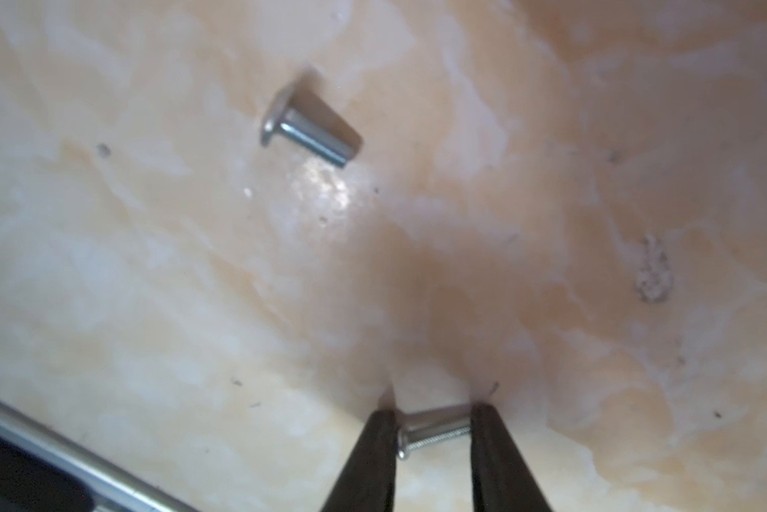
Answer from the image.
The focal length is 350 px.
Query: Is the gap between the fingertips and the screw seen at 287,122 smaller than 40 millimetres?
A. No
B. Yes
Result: A
